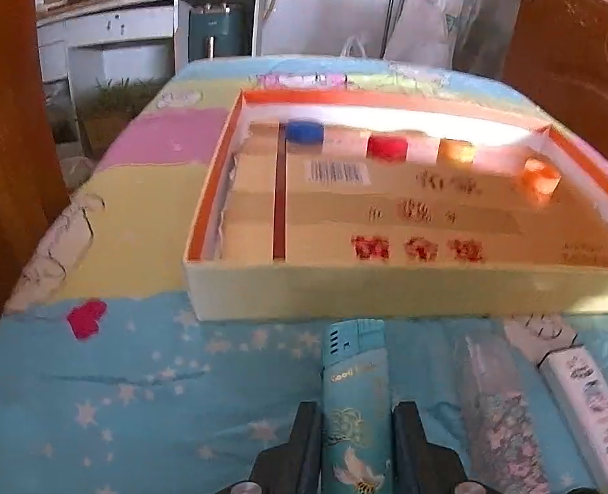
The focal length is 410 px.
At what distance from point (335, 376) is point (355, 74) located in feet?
1.591

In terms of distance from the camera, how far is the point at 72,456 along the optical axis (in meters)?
0.117

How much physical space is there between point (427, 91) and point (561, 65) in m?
0.557

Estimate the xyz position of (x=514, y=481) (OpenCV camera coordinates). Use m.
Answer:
(0.066, 0.074, 0.101)

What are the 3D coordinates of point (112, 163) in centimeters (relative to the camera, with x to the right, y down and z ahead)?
(-15.0, -6.9, 28.9)

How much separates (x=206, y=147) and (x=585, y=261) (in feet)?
0.941

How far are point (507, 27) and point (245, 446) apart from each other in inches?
67.63

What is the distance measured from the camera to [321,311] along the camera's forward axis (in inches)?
6.76

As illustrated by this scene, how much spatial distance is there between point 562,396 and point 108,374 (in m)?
0.191

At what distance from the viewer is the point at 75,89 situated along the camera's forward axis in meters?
1.558

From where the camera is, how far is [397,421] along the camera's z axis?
10.2cm

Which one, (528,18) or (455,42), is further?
(455,42)

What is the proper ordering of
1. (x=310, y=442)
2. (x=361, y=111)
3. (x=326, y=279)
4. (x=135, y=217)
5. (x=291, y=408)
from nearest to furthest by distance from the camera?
(x=310, y=442), (x=291, y=408), (x=326, y=279), (x=135, y=217), (x=361, y=111)

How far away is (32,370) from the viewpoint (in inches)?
5.67

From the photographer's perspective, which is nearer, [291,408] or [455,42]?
[291,408]

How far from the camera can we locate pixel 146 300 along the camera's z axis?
18.0cm

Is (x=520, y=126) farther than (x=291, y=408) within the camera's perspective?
Yes

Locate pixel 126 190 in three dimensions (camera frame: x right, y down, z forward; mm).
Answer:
(-120, -41, 255)

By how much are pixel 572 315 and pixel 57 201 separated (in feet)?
1.065

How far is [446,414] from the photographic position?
13.9 cm

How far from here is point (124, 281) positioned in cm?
18.9

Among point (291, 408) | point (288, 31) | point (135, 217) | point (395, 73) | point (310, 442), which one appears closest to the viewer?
point (310, 442)

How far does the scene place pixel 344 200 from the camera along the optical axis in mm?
239
